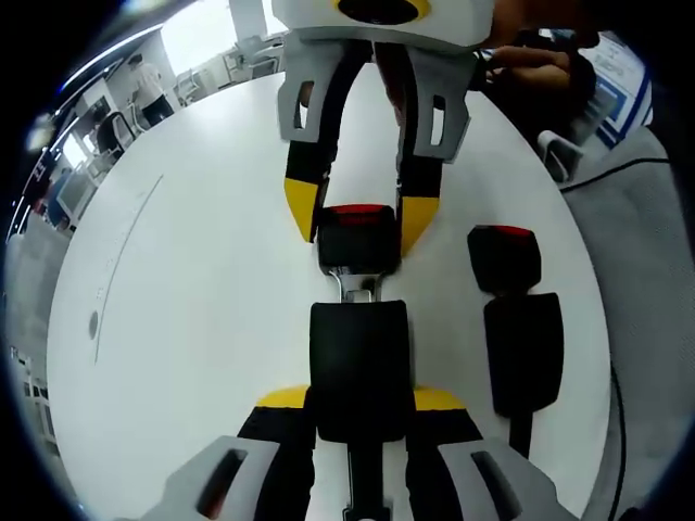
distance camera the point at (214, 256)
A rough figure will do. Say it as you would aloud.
Sixteen centimetres
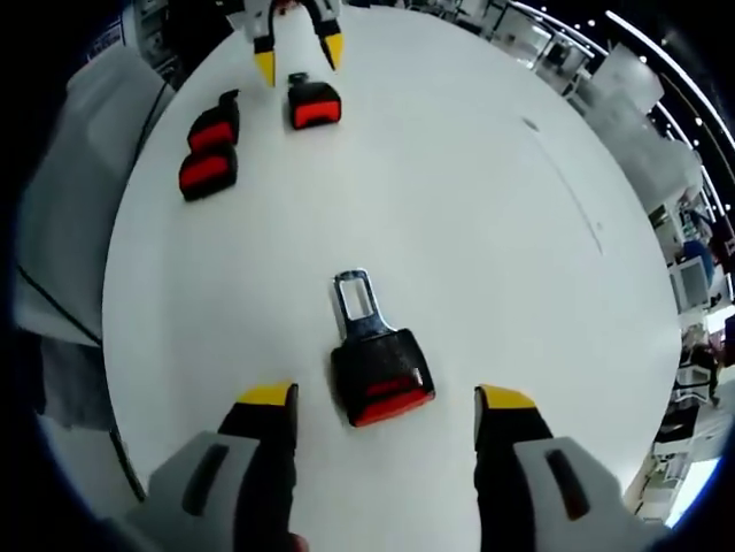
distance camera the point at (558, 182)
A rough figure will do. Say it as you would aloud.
Twenty-five centimetres
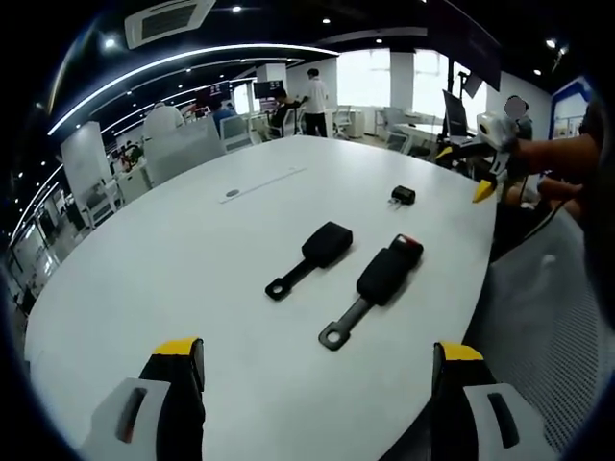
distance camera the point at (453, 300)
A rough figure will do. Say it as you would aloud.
Twenty-four centimetres
